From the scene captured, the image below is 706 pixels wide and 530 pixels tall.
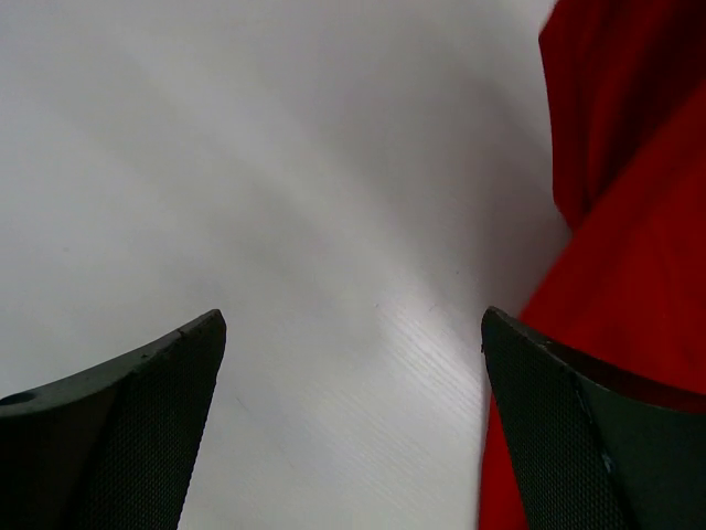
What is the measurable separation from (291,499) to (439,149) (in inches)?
11.59

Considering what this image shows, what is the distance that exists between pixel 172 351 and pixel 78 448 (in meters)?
0.04

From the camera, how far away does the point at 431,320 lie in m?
0.34

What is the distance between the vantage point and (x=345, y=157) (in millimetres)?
341

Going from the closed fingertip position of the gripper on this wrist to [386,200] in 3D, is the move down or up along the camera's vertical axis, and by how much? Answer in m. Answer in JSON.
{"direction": "up", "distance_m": 0.071}

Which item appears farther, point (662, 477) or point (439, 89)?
point (439, 89)

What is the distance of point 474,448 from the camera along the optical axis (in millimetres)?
332

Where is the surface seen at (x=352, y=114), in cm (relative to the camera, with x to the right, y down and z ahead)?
(-0.3, -12.3, 34.3)

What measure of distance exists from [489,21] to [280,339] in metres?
0.31

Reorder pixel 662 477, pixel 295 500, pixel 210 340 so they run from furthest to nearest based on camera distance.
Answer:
pixel 295 500, pixel 210 340, pixel 662 477

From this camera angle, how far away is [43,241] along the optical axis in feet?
1.08

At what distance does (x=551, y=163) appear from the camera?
346 millimetres

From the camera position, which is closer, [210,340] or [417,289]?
[210,340]

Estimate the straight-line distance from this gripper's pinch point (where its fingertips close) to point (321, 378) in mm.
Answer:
195

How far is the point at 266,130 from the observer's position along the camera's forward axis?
340 millimetres

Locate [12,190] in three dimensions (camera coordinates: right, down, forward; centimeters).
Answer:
(-26.6, -6.0, 33.0)

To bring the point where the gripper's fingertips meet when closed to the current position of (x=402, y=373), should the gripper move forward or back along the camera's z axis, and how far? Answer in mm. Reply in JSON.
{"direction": "forward", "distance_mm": 184}

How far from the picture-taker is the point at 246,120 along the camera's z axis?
340mm

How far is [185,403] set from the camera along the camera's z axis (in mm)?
117

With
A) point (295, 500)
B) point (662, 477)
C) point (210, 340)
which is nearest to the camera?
point (662, 477)

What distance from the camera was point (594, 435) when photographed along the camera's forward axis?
0.266 feet

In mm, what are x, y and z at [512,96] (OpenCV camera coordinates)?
(127, -140, 349)

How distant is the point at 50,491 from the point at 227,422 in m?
0.28

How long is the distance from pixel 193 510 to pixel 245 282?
176 millimetres

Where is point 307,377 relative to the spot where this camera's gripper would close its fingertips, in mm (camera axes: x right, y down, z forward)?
(-36, 66, 181)

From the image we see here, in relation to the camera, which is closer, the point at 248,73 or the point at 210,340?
the point at 210,340

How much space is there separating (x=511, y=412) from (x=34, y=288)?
1.167ft
